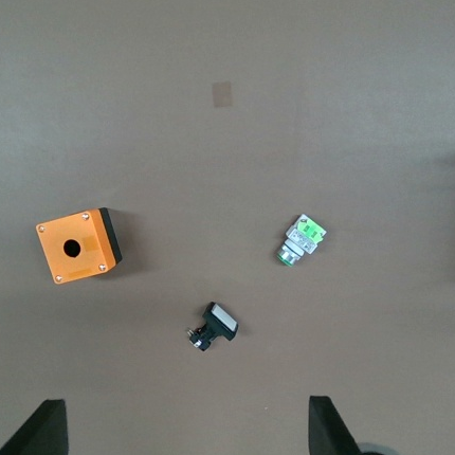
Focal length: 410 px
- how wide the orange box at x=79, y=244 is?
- 8.6cm
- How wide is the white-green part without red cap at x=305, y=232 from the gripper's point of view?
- 4.1cm
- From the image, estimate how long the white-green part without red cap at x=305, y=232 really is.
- 6.3cm
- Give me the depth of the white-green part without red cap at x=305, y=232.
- 51.0cm
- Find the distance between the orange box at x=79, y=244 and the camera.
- 49.2cm
